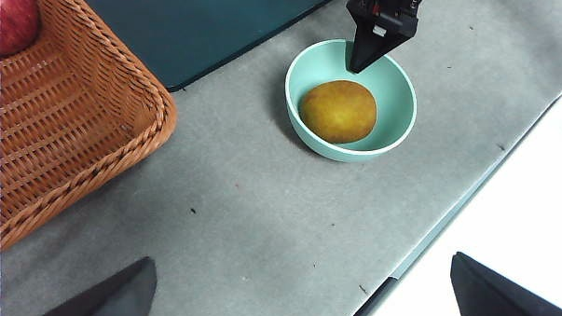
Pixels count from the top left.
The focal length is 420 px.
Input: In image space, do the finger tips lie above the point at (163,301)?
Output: yes
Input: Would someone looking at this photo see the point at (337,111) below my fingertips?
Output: no
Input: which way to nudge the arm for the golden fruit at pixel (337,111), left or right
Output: right
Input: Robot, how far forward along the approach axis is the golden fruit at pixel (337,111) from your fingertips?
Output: roughly 259 millimeters
